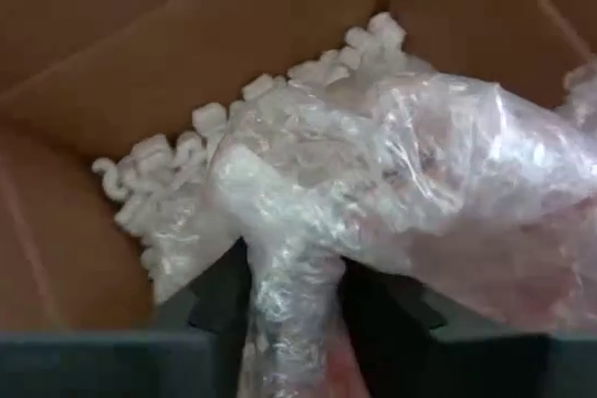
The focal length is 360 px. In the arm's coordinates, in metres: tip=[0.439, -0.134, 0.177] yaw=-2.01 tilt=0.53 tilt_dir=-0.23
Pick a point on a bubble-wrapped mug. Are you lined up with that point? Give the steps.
Bubble-wrapped mug: pixel (416, 188)
Going straight down, the gripper lands at: (306, 260)
Error right in the image ≈ 0.026 m
Error up in the image ≈ 0.015 m
Image right, in the arm's axes = (cos(yaw), sin(yaw)) = (cos(-2.01), sin(-2.01)) = (-0.425, -0.905)
Image up, in the arm's axes = (-sin(yaw), cos(yaw)) = (0.905, -0.425)
Move = error right × image right + error up × image up = 0.026 × (-0.425, -0.905) + 0.015 × (0.905, -0.425) = (0.003, -0.030) m
Target = tip + move = (0.439, -0.134) + (0.003, -0.030) = (0.442, -0.164) m
Length of the move = √(0.003² + (-0.030)²) = 0.030 m
Lined up (within 0.02 m)? 0.030 ≥ 0.02, so no
